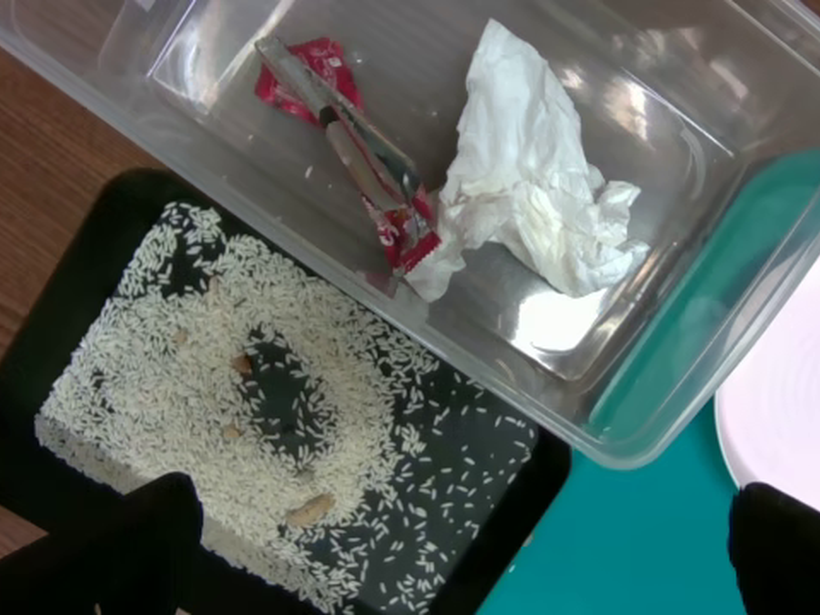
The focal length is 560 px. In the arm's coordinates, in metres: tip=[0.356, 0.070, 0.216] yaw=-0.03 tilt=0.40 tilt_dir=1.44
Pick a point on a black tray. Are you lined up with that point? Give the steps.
Black tray: at (12, 470)
Where the gripper would land: (450, 347)
Gap right in the picture ≈ -0.236 m
Gap up in the picture ≈ -0.066 m
Picture right, in the arm's axes = (cos(yaw), sin(yaw)) = (cos(-0.03), sin(-0.03)) = (1.000, -0.030)
Picture up, in the arm's axes = (-sin(yaw), cos(yaw)) = (0.030, 1.000)
Move = gap right × picture right + gap up × picture up = -0.236 × (1.000, -0.030) + (-0.066) × (0.030, 1.000) = (-0.238, -0.059) m
New position = tip + move = (0.356, 0.070) + (-0.238, -0.059) = (0.118, 0.011) m
Length of the move = √((-0.238)² + (-0.059)²) = 0.245 m
Lined up (within 0.02 m)? 0.245 ≥ 0.02, so no
